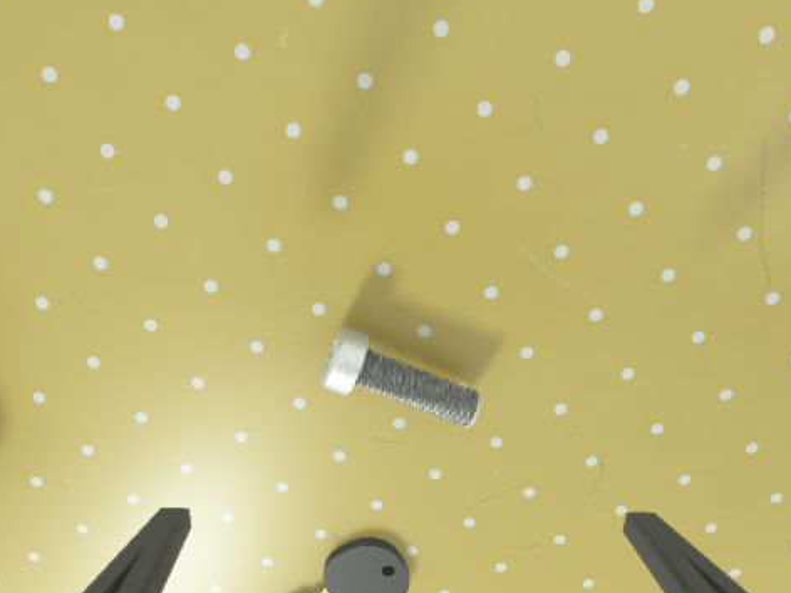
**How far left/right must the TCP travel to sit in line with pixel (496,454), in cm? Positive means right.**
+3

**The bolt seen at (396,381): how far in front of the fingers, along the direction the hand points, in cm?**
3

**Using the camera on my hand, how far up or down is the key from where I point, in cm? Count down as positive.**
+6

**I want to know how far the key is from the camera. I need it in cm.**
14

